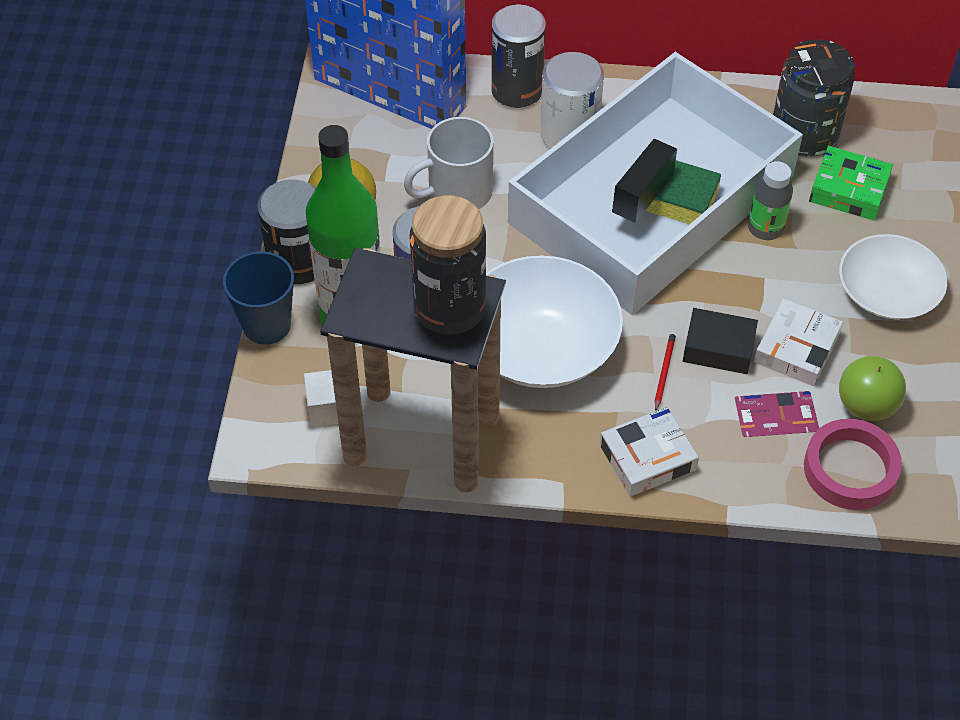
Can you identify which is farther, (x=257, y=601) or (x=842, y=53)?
(x=257, y=601)

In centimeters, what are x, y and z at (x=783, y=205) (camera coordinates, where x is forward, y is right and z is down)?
(189.6, 35.4, -18.0)

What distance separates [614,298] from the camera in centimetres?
182.6

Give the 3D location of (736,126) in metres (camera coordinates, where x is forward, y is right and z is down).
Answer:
(2.014, 0.318, -0.290)

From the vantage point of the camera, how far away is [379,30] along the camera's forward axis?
6.424 feet

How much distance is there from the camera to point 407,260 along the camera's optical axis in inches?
63.87

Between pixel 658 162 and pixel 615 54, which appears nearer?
pixel 658 162

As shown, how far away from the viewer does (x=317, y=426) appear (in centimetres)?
179.1

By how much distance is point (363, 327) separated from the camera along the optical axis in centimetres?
157.4

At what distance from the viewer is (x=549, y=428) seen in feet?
5.875

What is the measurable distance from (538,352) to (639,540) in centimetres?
71.2

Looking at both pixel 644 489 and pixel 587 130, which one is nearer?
pixel 644 489

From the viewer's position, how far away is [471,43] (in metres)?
2.322

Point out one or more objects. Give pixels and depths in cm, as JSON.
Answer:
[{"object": "can", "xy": [569, 94], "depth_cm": 193.6}, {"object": "pen", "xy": [664, 370], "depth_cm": 182.6}]

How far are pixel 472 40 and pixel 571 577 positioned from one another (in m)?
0.805

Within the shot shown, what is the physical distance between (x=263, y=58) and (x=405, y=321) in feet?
5.318

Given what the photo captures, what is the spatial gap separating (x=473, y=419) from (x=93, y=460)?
1.108 meters

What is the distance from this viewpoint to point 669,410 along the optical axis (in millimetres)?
1772
